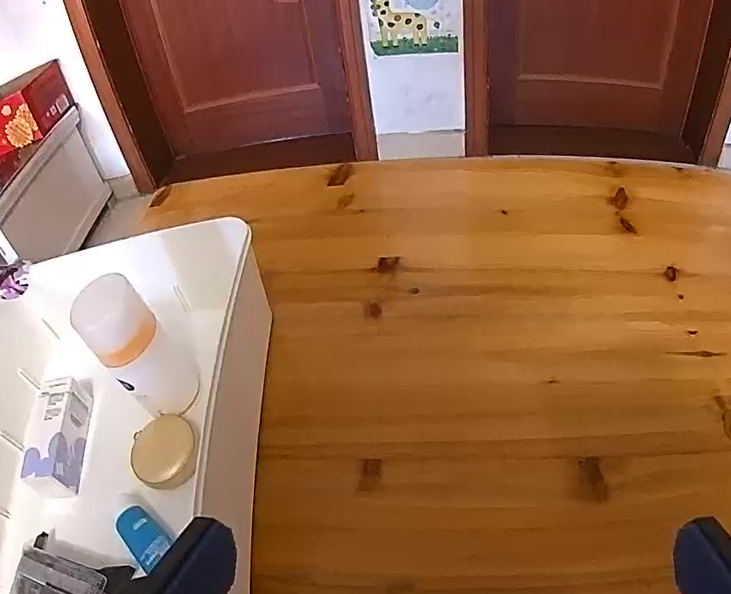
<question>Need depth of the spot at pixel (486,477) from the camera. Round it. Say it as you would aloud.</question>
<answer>twenty-nine centimetres</answer>
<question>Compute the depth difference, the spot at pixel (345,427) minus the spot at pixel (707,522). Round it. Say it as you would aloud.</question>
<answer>twenty-five centimetres</answer>
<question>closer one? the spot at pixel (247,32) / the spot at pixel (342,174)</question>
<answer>the spot at pixel (342,174)</answer>
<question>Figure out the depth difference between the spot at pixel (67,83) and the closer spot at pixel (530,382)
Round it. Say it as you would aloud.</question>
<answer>one hundred seventeen centimetres</answer>
